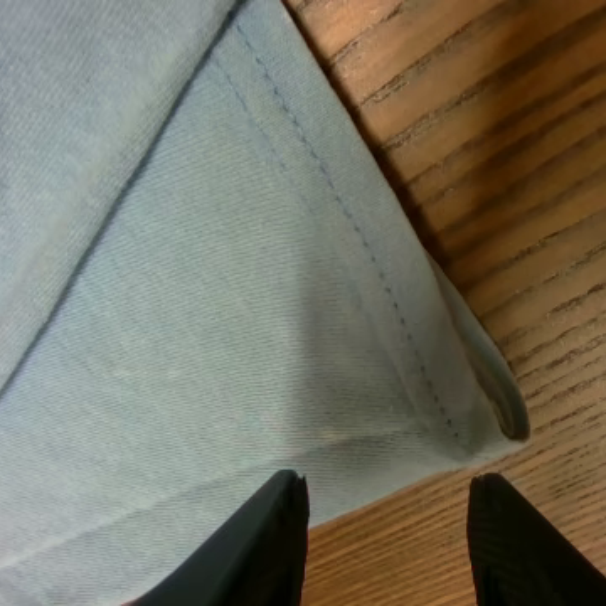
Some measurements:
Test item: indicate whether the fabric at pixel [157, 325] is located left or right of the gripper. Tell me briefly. Left, as far as I can tell.
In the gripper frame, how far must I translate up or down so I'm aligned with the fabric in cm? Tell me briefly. I'd say 1.5 centimetres up.
